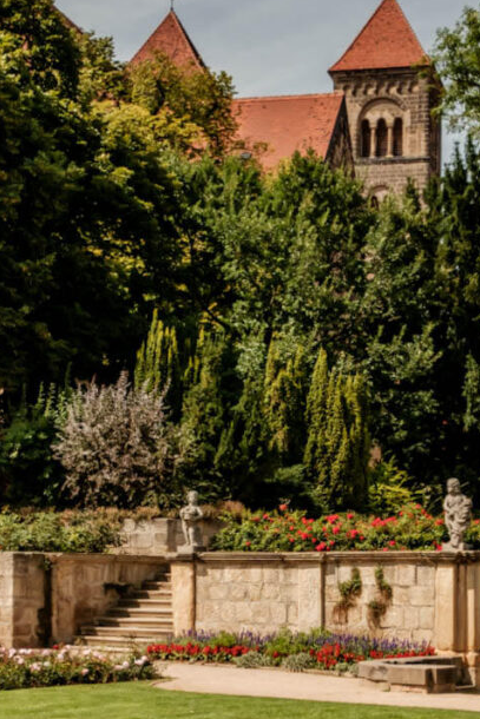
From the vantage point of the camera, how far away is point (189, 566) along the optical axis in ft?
58.6

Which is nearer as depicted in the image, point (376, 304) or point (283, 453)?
point (283, 453)

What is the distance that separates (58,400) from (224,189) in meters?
9.89

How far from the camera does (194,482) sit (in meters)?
22.4

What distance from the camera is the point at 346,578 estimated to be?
1659cm

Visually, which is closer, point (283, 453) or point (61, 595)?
point (61, 595)

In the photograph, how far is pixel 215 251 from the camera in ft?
102

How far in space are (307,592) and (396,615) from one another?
1359mm

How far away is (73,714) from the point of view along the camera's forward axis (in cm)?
1103

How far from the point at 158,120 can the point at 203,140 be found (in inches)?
134

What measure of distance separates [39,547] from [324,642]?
488 cm

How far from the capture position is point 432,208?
105 ft

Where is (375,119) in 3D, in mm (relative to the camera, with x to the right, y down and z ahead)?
(6960, -12311, 65109)

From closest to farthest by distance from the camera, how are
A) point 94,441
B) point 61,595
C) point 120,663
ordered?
1. point 120,663
2. point 61,595
3. point 94,441

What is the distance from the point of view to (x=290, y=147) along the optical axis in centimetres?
5389

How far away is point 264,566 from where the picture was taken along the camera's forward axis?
17343mm

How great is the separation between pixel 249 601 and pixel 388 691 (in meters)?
4.23

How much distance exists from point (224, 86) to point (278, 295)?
10888 millimetres

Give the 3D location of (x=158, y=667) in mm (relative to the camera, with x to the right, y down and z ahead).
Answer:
(-1015, 3848, 15499)

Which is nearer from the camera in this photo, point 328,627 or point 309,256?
point 328,627

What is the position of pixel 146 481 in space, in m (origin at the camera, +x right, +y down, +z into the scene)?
(-1.57, 2.06, 21.04)

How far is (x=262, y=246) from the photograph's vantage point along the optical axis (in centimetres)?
3029

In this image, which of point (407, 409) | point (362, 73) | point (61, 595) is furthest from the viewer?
point (362, 73)
